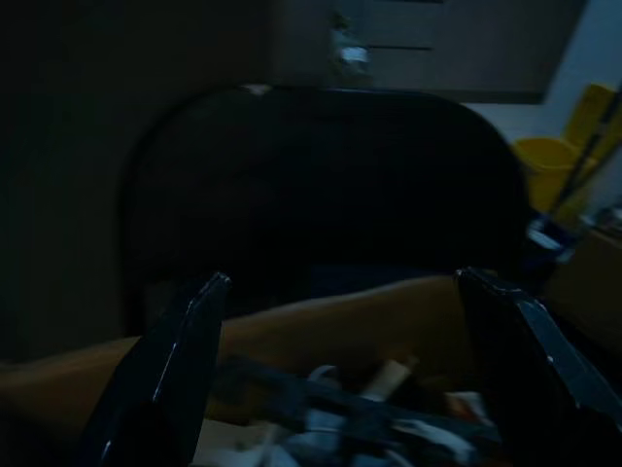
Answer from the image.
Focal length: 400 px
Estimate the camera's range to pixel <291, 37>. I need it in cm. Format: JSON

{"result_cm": 36.6}

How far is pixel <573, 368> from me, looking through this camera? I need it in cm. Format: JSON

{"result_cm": 6.7}

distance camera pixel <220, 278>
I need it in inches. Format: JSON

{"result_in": 4.0}

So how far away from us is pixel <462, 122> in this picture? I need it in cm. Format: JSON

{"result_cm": 39.5}

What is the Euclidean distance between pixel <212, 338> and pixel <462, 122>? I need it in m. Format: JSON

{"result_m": 0.373}

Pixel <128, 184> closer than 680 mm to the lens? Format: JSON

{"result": true}

